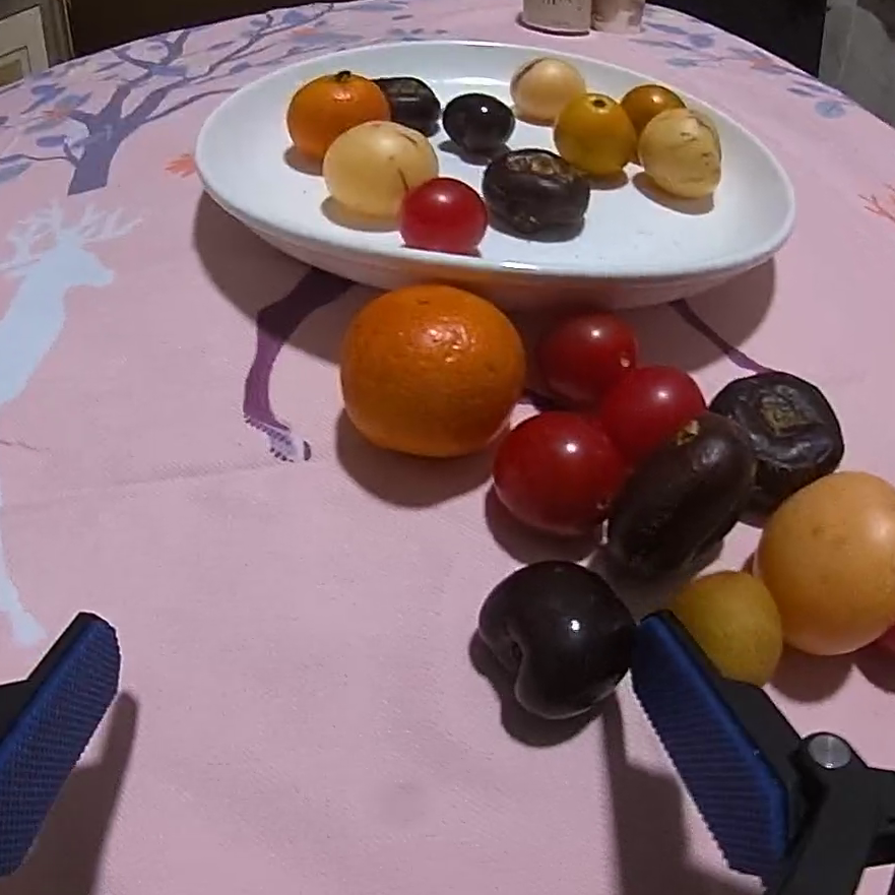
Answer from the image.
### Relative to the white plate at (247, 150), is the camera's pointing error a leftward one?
no

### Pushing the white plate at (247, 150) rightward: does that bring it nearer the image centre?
yes

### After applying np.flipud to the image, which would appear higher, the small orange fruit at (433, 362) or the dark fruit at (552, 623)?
the dark fruit

